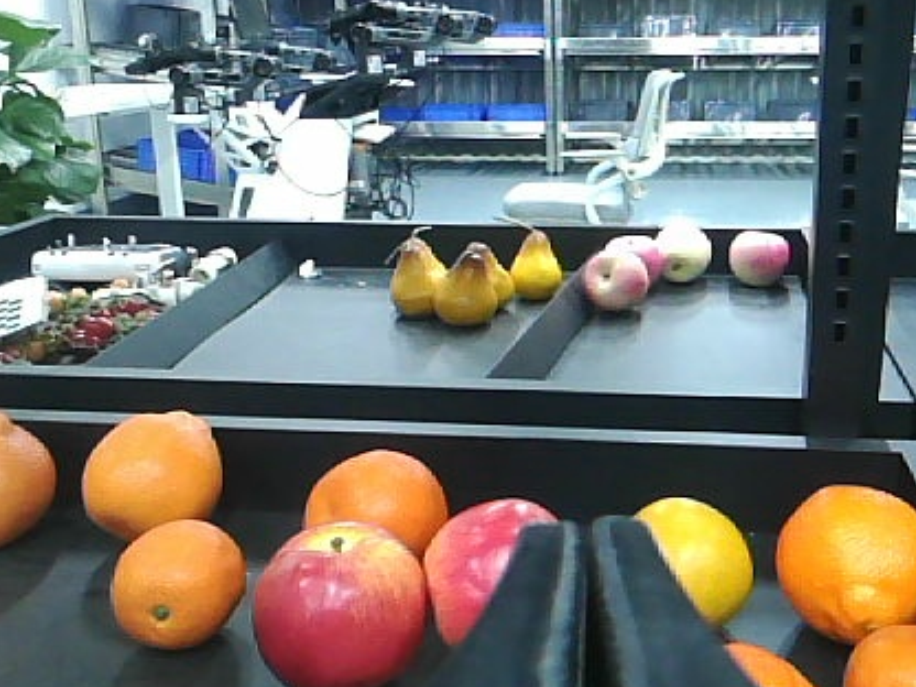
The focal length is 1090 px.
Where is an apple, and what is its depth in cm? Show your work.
Location: (340, 595)
Edge pixels: (254, 611), (426, 611)
Size in the image = 426 − 254 = 172 px
Real size ≈ 9.1 cm
Depth = focal length × real size / size in the image = 1090 × 9.1 / 172 = 57.7 cm
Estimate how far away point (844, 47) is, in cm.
72.9
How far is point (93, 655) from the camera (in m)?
0.645
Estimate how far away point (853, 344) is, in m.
0.776
